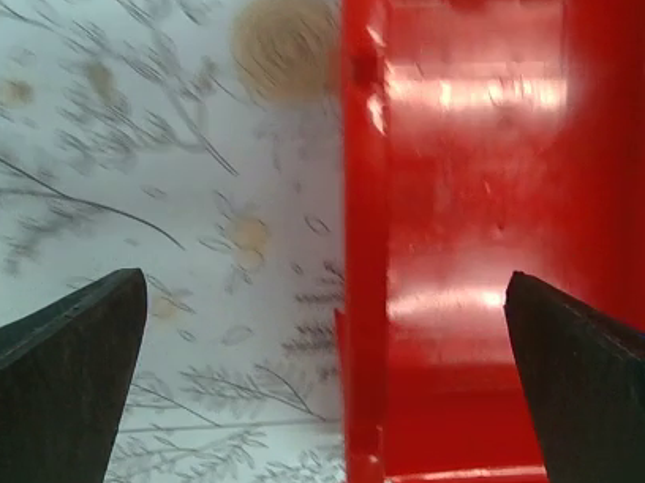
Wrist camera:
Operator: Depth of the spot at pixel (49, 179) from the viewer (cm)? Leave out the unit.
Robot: 21.5
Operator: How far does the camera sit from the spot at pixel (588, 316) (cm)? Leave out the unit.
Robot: 11.1
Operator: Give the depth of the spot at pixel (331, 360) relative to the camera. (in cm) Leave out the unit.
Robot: 23.5
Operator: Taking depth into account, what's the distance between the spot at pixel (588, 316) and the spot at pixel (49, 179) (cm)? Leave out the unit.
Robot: 18.0
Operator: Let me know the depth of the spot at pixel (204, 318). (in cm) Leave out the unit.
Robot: 22.9
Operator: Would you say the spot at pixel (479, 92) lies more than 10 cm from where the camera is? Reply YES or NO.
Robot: YES.
